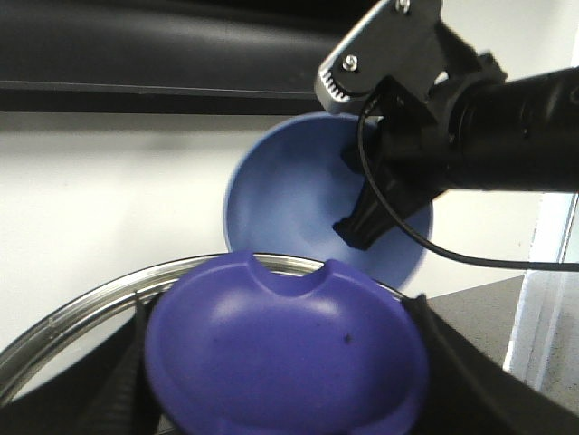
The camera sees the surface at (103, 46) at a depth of 37.1 centimetres.
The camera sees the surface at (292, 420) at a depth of 8.3 centimetres.
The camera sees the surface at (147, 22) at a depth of 39.0 centimetres.
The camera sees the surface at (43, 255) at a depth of 44.1 centimetres.
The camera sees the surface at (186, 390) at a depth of 8.2 centimetres.
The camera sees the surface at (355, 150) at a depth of 31.8 centimetres.
